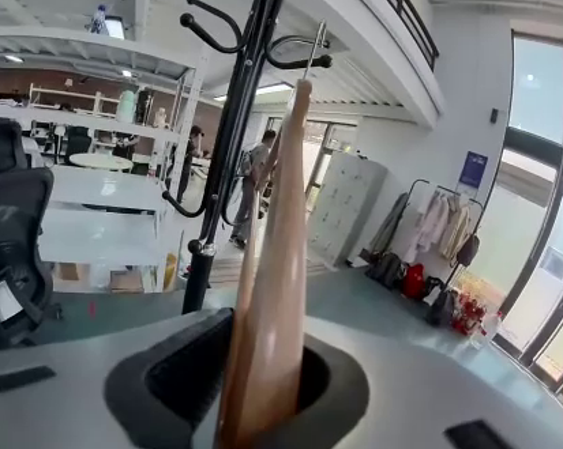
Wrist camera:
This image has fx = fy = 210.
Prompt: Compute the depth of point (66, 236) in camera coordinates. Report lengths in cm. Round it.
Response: Approx. 99 cm

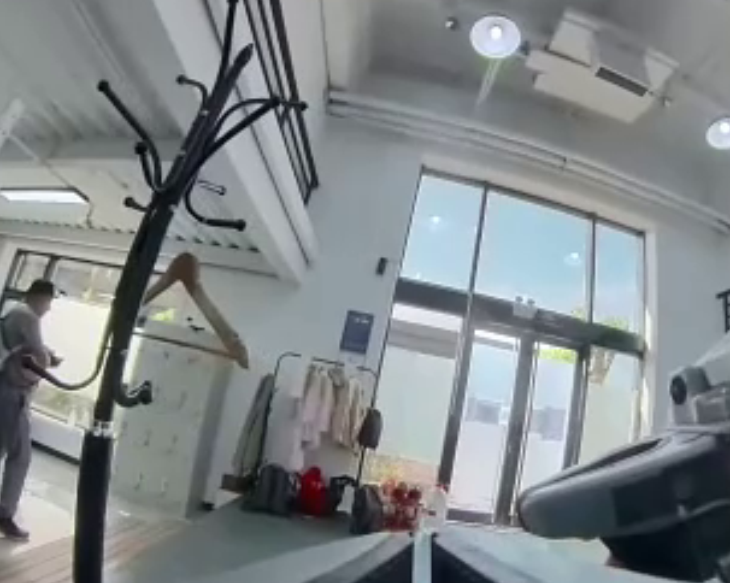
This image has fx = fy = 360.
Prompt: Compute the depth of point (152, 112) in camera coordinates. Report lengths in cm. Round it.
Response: Approx. 231 cm

